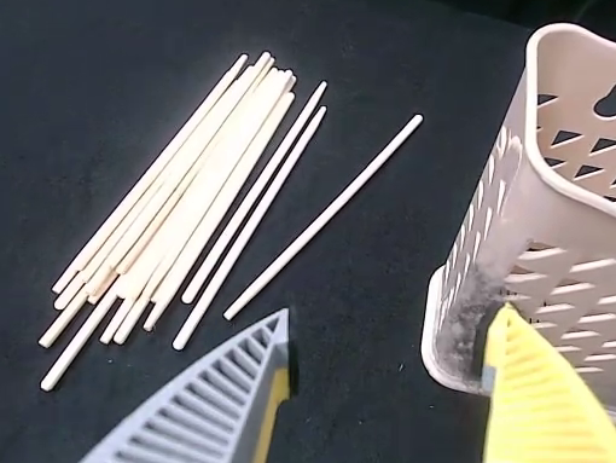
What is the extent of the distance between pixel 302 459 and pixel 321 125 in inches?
8.26

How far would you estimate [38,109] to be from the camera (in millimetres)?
366

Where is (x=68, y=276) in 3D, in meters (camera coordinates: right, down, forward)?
(-0.128, 0.024, 0.299)

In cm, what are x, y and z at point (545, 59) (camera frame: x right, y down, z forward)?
(7.9, -5.7, 18.1)

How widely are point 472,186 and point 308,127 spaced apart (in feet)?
0.373

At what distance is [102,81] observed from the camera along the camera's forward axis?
0.381 meters

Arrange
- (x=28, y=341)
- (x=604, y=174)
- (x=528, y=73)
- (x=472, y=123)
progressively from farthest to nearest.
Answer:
(x=472, y=123) > (x=28, y=341) > (x=604, y=174) > (x=528, y=73)

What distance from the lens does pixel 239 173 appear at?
0.338 metres

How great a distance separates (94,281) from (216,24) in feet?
0.742

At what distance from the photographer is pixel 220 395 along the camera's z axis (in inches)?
3.93

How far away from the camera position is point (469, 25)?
1.428 ft

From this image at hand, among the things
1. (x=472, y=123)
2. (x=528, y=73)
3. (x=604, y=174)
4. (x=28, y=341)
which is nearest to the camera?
(x=528, y=73)

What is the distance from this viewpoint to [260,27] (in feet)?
1.380

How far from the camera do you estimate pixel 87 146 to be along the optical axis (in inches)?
13.78

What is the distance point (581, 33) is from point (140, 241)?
0.774ft

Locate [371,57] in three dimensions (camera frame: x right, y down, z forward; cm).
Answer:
(4.8, -13.0, 40.9)

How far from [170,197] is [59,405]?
124 mm

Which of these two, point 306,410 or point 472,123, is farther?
point 472,123

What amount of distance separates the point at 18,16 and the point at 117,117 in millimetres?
133

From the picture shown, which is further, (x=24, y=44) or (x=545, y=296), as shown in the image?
(x=24, y=44)

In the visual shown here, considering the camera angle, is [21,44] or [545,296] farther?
[21,44]

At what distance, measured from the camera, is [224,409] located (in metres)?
0.097

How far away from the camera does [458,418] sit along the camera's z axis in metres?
0.264
